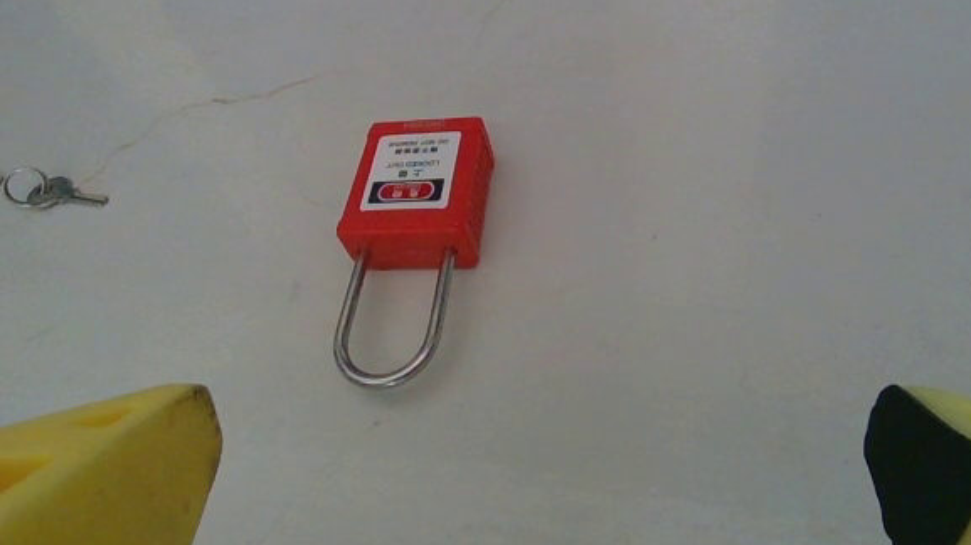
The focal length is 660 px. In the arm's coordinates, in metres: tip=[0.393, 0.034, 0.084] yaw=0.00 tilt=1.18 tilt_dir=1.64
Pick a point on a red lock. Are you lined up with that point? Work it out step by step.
Red lock: pixel (416, 194)
Where the gripper would land if lowered straight down: (591, 538)
Error right in the picture ≈ -0.046 m
Error up in the picture ≈ 0.088 m
Picture right, in the arm's axes = (cos(yaw), sin(yaw)) = (cos(0.00), sin(0.00)) = (1.000, 0.000)
Picture up, in the arm's axes = (-sin(yaw), cos(yaw)) = (0.000, 1.000)
Move = error right × picture right + error up × picture up = -0.046 × (1.000, 0.000) + 0.088 × (0.000, 1.000) = (-0.046, 0.088) m
New position = tip + move = (0.393, 0.034) + (-0.046, 0.088) = (0.347, 0.122) m
Length of the move = √((-0.046)² + 0.088²) = 0.099 m
Lined up (within 0.02 m)? 0.099 ≥ 0.02, so no
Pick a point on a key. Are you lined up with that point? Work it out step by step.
Key: pixel (39, 195)
Where the gripper would land if lowered straight down: (591, 538)
Error right in the picture ≈ -0.207 m
Error up in the picture ≈ 0.123 m
Picture right, in the arm's axes = (cos(yaw), sin(yaw)) = (cos(0.00), sin(0.00)) = (1.000, 0.000)
Picture up, in the arm's axes = (-sin(yaw), cos(yaw)) = (0.000, 1.000)
Move = error right × picture right + error up × picture up = -0.207 × (1.000, 0.000) + 0.123 × (0.000, 1.000) = (-0.207, 0.123) m
New position = tip + move = (0.393, 0.034) + (-0.207, 0.123) = (0.186, 0.157) m
Length of the move = √((-0.207)² + 0.123²) = 0.241 m
Lined up (within 0.02 m)? 0.241 ≥ 0.02, so no
